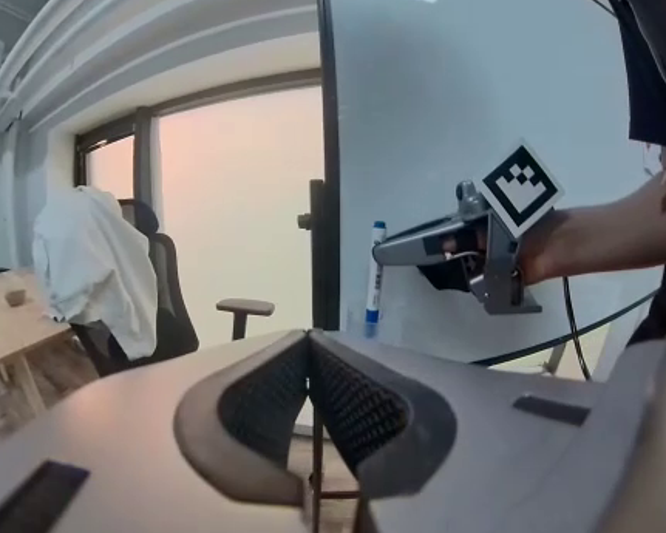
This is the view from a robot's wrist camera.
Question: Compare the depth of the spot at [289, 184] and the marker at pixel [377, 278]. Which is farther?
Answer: spot at [289, 184]

